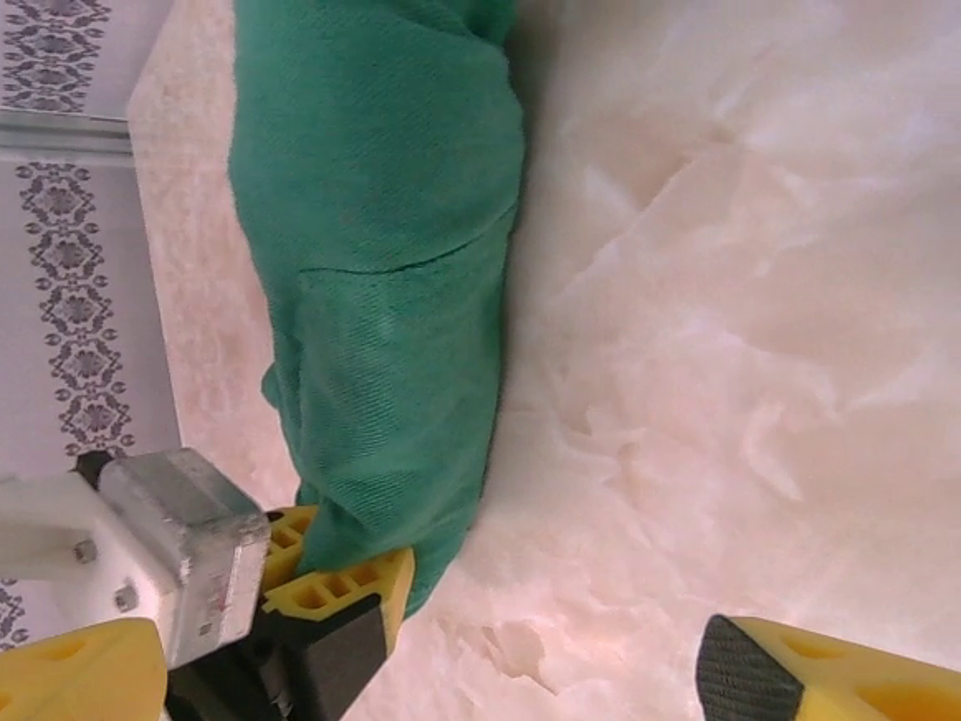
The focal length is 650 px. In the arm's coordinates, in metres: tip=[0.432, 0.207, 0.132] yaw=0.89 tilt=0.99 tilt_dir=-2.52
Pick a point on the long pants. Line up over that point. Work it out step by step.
Long pants: at (374, 248)
Going straight down, the gripper lands at: (834, 485)
Gap right in the image ≈ -0.092 m
Gap up in the image ≈ 0.056 m
Image right, in the arm's axes = (cos(yaw), sin(yaw)) = (cos(0.89), sin(0.89)) = (0.629, 0.777)
Image up, in the arm's axes = (-sin(yaw), cos(yaw)) = (-0.777, 0.629)
Move = gap right × image right + gap up × image up = -0.092 × (0.629, 0.777) + 0.056 × (-0.777, 0.629) = (-0.101, -0.036) m
Goal = tip + move = (0.432, 0.207) + (-0.101, -0.036) = (0.331, 0.171) m
Length of the move = √((-0.101)² + (-0.036)²) = 0.107 m
Lined up before moving (within 0.02 m)? 0.107 ≥ 0.02, so no
